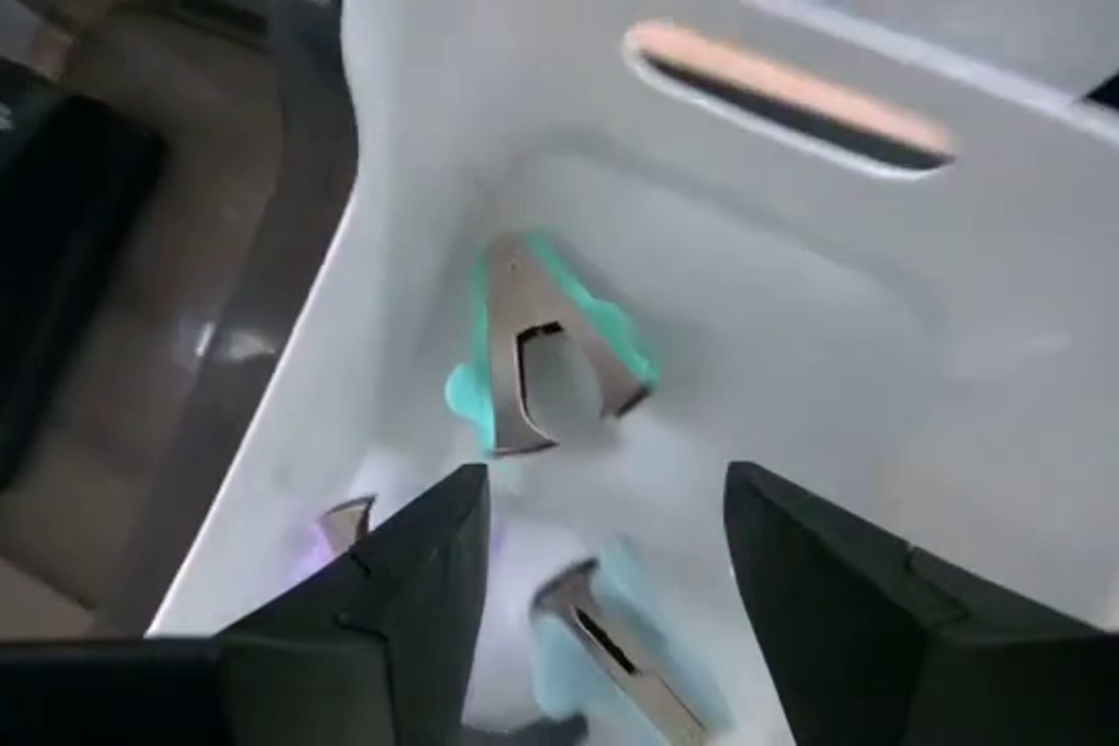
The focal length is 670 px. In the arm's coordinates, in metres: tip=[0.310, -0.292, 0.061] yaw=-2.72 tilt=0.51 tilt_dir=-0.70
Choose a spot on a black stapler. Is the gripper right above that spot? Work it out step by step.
Black stapler: pixel (13, 187)
Spot straight below the gripper: (651, 470)
Error right in the image ~ -0.156 m
Error up in the image ~ 0.070 m
Image right, in the arm's axes = (cos(yaw), sin(yaw)) = (cos(-2.72), sin(-2.72)) = (-0.912, -0.409)
Image up, in the arm's axes = (-sin(yaw), cos(yaw)) = (0.409, -0.912)
Move = error right * image right + error up * image up = -0.156 * (-0.912, -0.409) + 0.070 * (0.409, -0.912) = (0.171, 0.000) m
New position = tip + move = (0.310, -0.292) + (0.171, 0.000) = (0.481, -0.292) m
Length of the move = sqrt(0.171**2 + 0.000**2) = 0.171 m
Lined up (within 0.02 m)? 0.171 >= 0.02, so no
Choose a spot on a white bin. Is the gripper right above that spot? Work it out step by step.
White bin: pixel (921, 330)
Spot straight below the gripper: (651, 470)
Error right in the image ~ 0.063 m
Error up in the image ~ 0.033 m
Image right, in the arm's axes = (cos(yaw), sin(yaw)) = (cos(-2.72), sin(-2.72)) = (-0.912, -0.409)
Image up, in the arm's axes = (-sin(yaw), cos(yaw)) = (0.409, -0.912)
Move = error right * image right + error up * image up = 0.063 * (-0.912, -0.409) + 0.033 * (0.409, -0.912) = (-0.044, -0.056) m
New position = tip + move = (0.310, -0.292) + (-0.044, -0.056) = (0.266, -0.348) m
Length of the move = sqrt((-0.044)**2 + (-0.056)**2) = 0.071 m
Lined up (within 0.02 m)? 0.071 >= 0.02, so no
